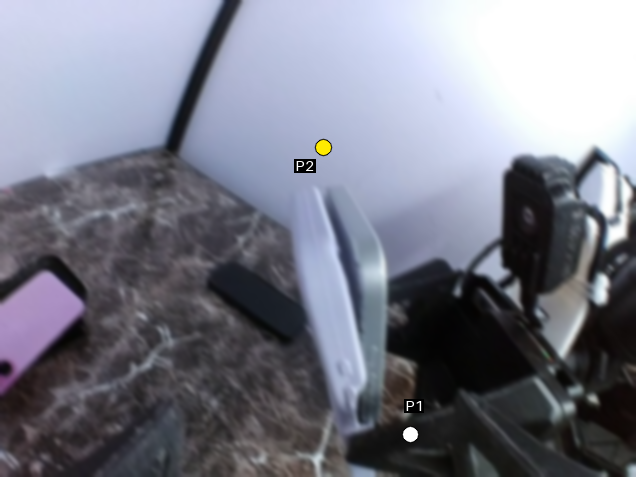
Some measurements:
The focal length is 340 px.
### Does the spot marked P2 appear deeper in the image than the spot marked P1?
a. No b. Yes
b

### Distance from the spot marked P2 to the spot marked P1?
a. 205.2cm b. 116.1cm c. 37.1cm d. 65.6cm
d

